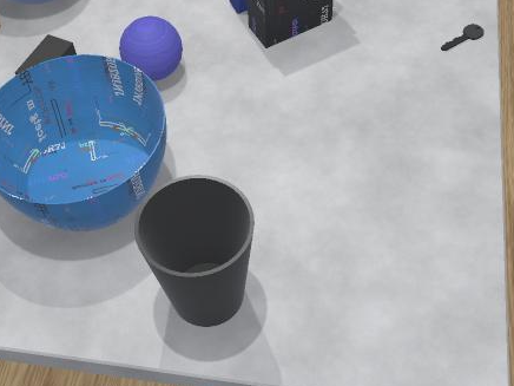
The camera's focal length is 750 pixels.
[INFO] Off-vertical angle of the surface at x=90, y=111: 25 deg
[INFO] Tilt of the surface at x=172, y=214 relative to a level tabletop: 83 deg
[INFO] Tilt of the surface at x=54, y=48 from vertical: 90 deg
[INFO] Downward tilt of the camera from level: 55 deg
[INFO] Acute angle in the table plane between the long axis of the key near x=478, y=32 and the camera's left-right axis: 33 deg
